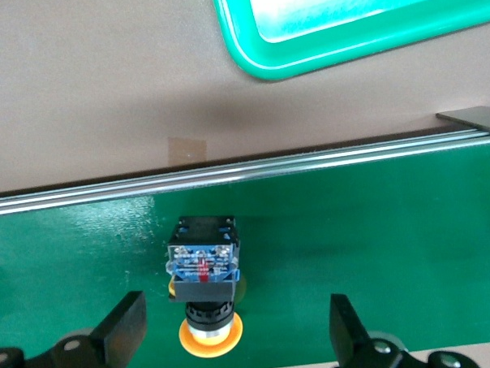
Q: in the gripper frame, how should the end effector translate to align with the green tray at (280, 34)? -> 2.4 centimeters to the right / 15.5 centimeters up.
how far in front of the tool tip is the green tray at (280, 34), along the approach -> ~6.2 centimeters.
